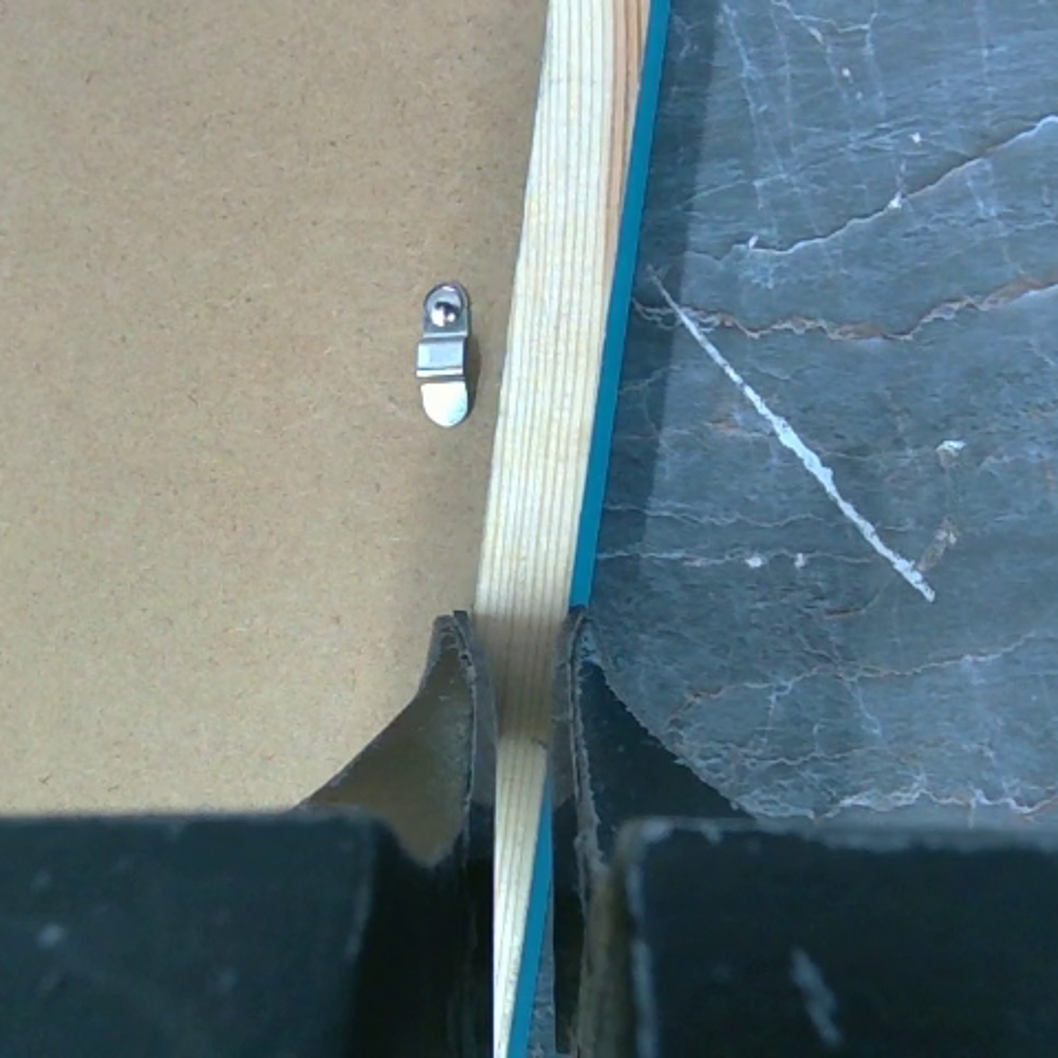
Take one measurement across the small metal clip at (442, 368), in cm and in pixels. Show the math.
Physical size ≈ 2.3 cm
Opposite edges: (441, 424), (445, 283)
Size in the image = sqrt((445 - 441)^2 + (424 - 283)^2) = 141 px
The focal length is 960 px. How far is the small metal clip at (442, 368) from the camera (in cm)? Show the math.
Distance = focal length * physical size / size in the image = 960 * 2.3 / 141 = 15.7 cm
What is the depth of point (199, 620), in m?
0.169
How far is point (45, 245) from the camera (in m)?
0.169
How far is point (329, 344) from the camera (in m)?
0.161
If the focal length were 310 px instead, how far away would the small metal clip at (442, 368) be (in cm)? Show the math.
Distance = focal length * physical size / size in the image = 310 * 2.3 / 141 = 5.1 cm
